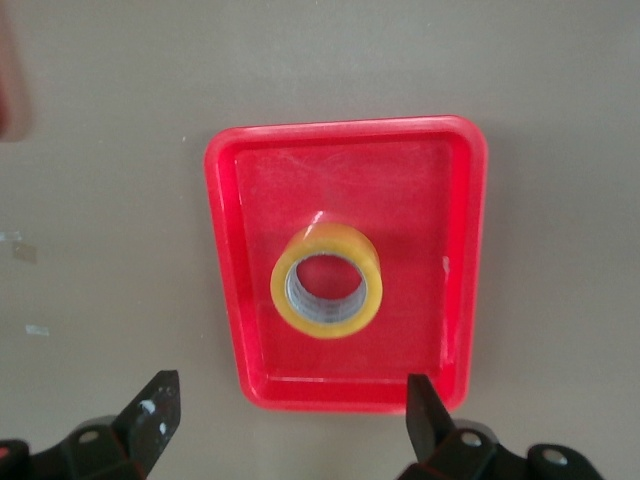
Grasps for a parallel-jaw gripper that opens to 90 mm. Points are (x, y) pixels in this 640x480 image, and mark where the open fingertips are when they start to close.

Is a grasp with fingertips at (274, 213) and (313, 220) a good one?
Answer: No

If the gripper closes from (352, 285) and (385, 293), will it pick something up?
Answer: Yes

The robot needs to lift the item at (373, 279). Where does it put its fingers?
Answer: [[267, 263], [304, 271]]

